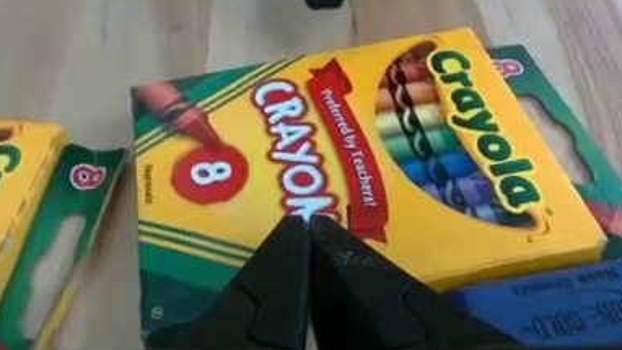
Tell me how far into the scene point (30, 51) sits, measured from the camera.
15.5 centimetres.
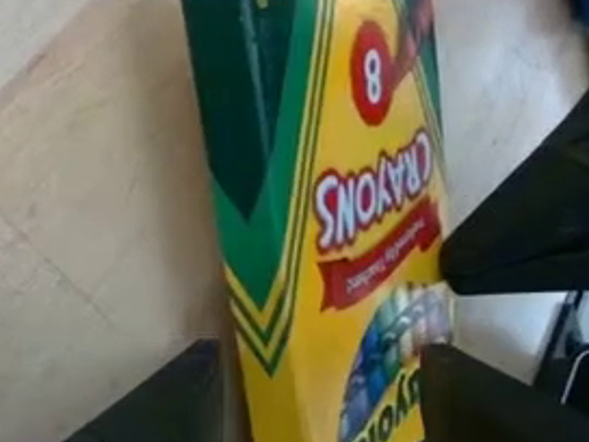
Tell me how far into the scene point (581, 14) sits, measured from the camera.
24.7 centimetres.
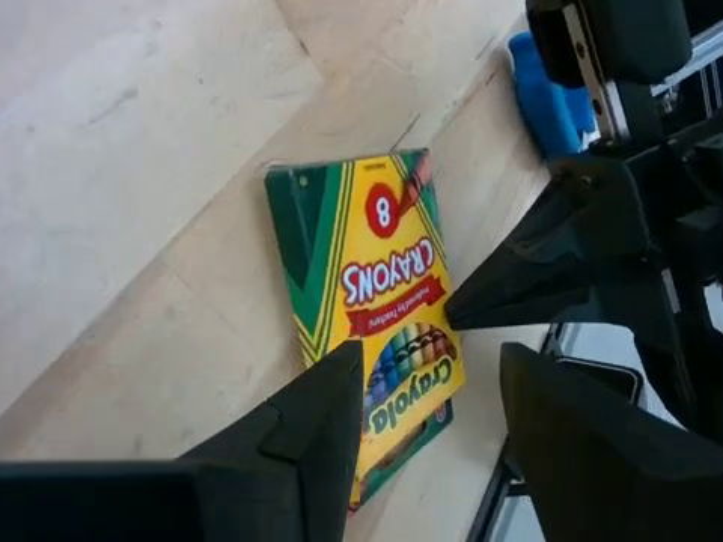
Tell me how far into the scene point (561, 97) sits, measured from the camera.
24.5 centimetres.
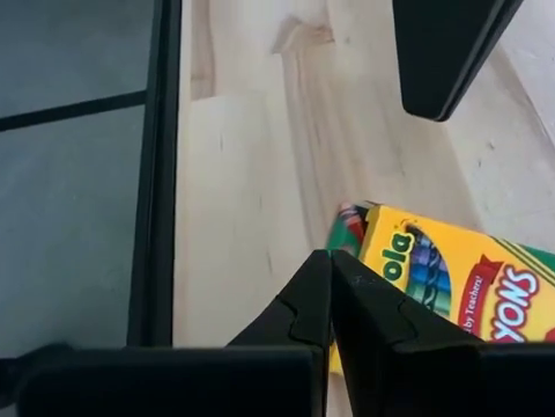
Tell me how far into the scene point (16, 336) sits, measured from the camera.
106.9 centimetres.
